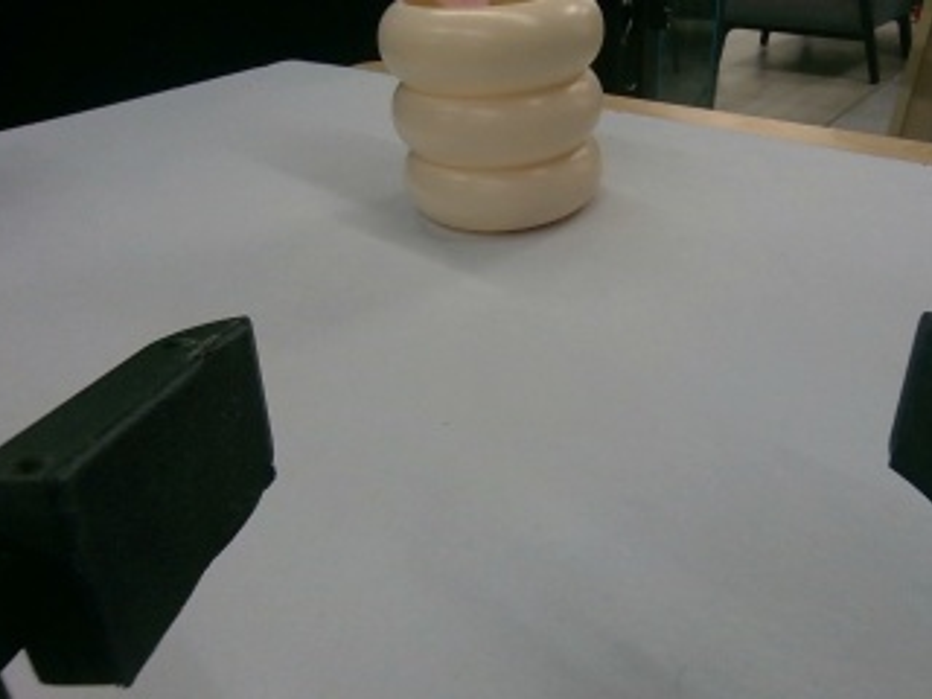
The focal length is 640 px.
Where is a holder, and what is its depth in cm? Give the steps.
Location: (499, 115)
Edge pixels: (394, 116), (598, 116)
Size in the image = 598 - 394 = 204 px
Actual size ~ 9.5 cm
Distance from the camera = focal length * actual size / size in the image = 640 * 9.5 / 204 = 29.8 cm
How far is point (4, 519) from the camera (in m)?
0.06
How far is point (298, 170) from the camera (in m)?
0.40
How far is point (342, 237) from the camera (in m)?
0.32
